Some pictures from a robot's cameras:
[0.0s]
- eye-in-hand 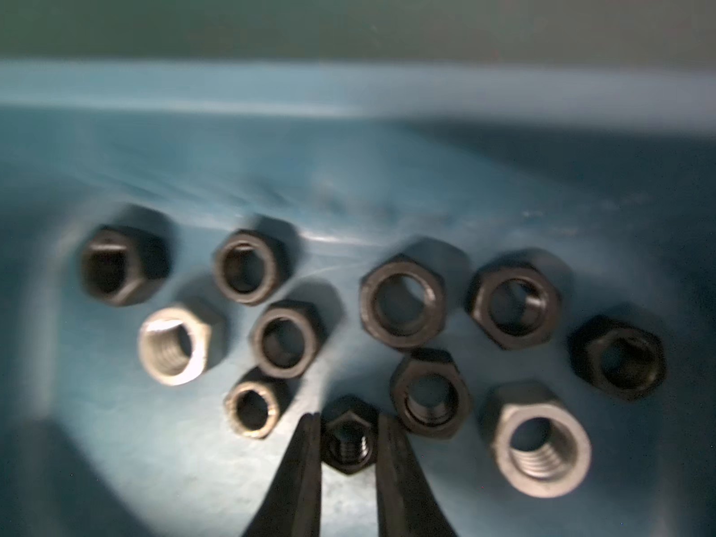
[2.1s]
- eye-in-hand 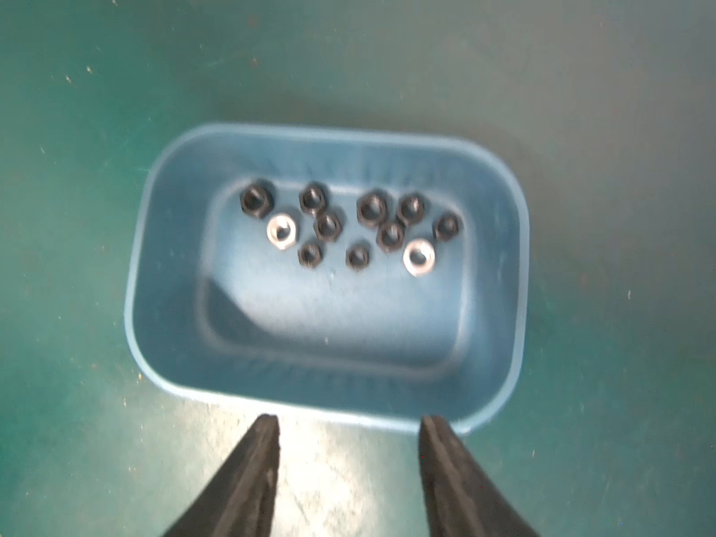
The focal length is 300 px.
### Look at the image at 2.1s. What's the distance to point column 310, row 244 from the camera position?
24.4 cm.

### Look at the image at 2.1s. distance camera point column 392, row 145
19.6 cm.

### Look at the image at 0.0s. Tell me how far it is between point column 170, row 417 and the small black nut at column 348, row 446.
7.0 cm.

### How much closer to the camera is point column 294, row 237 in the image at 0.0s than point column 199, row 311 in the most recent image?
14.4 cm.

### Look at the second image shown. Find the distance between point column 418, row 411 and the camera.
19.6 cm.

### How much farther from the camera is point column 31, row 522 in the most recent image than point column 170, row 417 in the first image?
12.9 cm.

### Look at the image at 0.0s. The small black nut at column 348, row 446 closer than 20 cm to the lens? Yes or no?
Yes.

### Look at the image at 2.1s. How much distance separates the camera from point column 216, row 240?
25.1 cm.

